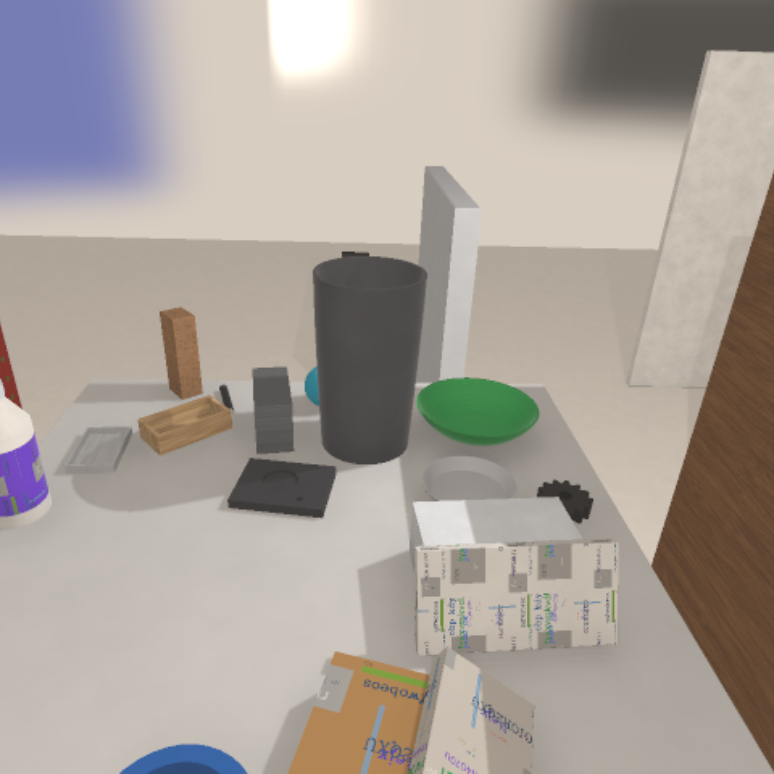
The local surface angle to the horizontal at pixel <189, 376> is 90 deg.
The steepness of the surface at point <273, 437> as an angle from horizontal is 90 deg.
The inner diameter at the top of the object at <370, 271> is 114 mm.
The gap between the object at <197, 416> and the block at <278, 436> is 28 mm.
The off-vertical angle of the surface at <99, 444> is 90 deg.
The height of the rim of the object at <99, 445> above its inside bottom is 8 mm.
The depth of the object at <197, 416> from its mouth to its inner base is 21 mm.
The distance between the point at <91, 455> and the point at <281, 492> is 236 mm.
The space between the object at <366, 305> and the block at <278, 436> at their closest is 31 mm.
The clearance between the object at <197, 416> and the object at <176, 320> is 53 mm.
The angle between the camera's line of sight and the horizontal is 27 deg.
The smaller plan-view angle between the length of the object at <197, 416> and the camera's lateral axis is 44 deg.
